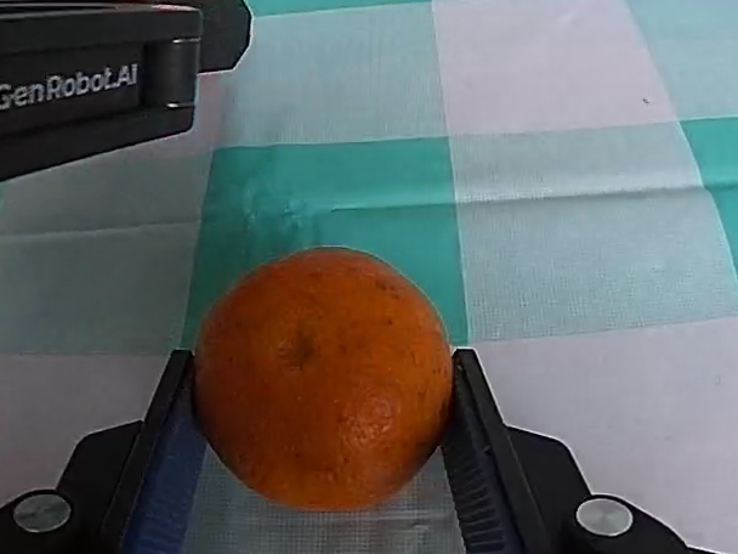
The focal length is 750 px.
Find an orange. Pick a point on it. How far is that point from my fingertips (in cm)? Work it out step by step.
Where the fingertips would meet: at (327, 396), depth ≈ 12.9 cm
Orange: at (325, 357), depth ≈ 10.0 cm
Ahead = object depth − fingertip depth = 10.0 − 12.9 = -2.9 cm
Right of the fingertips ≈ 0.0 cm
Down from the fingertips ≈ -1.4 cm
Straight-line distance = √(ahead² + right² + down²) = √((-2.9)² + 0.0² + (-1.4)²) = 3.2 cm
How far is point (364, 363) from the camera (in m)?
0.10
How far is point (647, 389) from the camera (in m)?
0.12
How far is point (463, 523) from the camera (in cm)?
9.5
